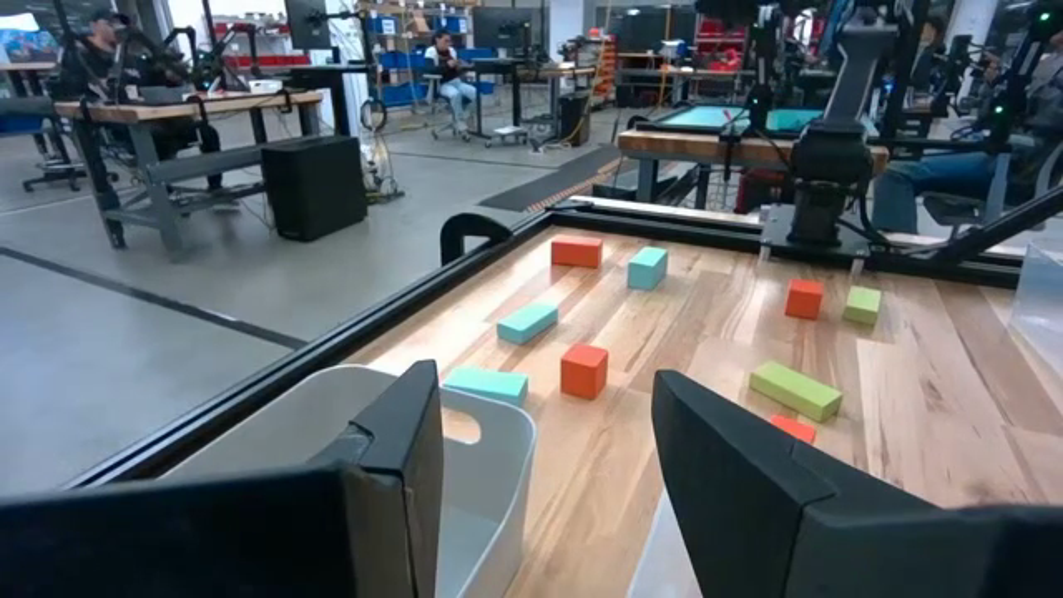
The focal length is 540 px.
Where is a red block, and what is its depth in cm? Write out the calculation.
Pixel: (585, 362)
Opposite edges: (584, 344), (584, 397)
Apparent size = 397 - 344 = 53 px
Physical size ≈ 4.2 cm
Distance = focal length * physical size / apparent size = 540 * 4.2 / 53 = 42.8 cm
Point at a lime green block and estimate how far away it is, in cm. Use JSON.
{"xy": [806, 396], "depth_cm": 39.7}
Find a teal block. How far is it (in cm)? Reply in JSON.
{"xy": [533, 318], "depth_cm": 51.1}
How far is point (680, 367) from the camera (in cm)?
46.0
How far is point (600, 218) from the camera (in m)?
0.810
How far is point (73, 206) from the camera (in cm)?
395.0
